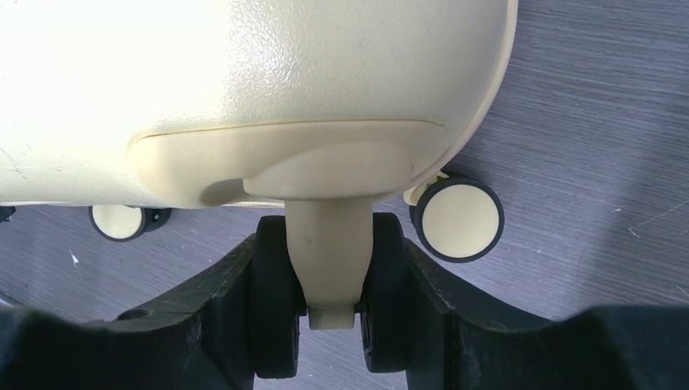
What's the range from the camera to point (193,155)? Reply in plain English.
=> The estimated depth of point (193,155) from the camera is 10.2 cm.
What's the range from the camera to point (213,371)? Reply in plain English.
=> The estimated depth of point (213,371) from the camera is 8.2 cm.
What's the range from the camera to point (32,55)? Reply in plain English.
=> The estimated depth of point (32,55) from the camera is 9.1 cm.
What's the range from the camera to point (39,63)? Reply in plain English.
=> The estimated depth of point (39,63) from the camera is 9.2 cm.
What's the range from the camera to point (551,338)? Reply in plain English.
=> The estimated depth of point (551,338) from the camera is 4.3 cm.
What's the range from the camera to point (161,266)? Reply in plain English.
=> The estimated depth of point (161,266) from the camera is 39.1 cm.
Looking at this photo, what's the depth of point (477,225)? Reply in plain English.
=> By my estimate, point (477,225) is 24.8 cm from the camera.
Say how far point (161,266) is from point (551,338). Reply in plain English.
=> The actual distance between point (161,266) and point (551,338) is close to 41.2 cm.
